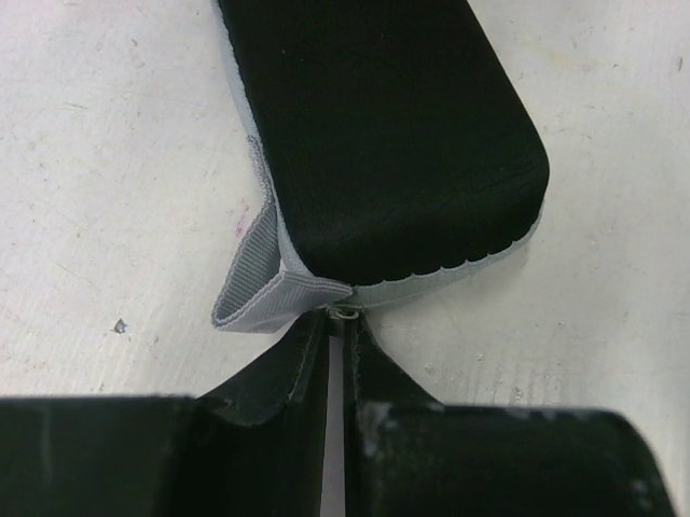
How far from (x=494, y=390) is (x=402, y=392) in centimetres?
7.7

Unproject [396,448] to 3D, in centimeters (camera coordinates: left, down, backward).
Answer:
(-0.3, 1.3, -3.1)

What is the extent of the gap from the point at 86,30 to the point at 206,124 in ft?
0.25

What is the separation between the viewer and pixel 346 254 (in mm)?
116

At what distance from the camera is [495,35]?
0.18 m

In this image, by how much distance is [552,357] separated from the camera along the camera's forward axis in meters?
0.15

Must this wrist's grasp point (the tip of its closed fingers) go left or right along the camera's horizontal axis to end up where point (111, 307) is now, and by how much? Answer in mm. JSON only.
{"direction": "left", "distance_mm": 80}

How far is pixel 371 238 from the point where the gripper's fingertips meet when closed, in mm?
43

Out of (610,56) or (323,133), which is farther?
(610,56)

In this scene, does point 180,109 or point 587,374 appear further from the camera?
point 180,109

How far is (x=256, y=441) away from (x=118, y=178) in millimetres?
163

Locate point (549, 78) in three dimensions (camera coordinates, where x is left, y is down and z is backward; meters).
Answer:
(-0.077, -0.068, -0.174)

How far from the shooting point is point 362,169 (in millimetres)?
119

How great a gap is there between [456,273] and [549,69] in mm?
99

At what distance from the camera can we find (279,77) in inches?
5.20

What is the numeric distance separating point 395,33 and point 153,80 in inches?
4.27

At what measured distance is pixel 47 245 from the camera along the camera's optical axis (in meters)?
0.17

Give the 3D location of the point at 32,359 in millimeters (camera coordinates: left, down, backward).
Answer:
(108, 35, -162)

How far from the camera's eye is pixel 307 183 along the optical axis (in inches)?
4.67

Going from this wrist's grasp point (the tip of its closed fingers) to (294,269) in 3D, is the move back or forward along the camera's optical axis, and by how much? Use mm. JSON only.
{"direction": "back", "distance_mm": 30}

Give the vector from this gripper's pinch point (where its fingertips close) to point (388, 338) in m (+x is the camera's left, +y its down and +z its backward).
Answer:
(-0.017, 0.007, -0.003)

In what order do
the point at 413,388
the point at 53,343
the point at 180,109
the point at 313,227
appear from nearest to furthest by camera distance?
the point at 413,388 → the point at 313,227 → the point at 53,343 → the point at 180,109

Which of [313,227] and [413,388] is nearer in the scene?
[413,388]

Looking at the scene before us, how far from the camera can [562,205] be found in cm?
15.9

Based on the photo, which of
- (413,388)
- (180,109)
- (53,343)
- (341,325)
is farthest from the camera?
(180,109)

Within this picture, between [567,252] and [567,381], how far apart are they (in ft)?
0.14

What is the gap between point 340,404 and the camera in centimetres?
7.4
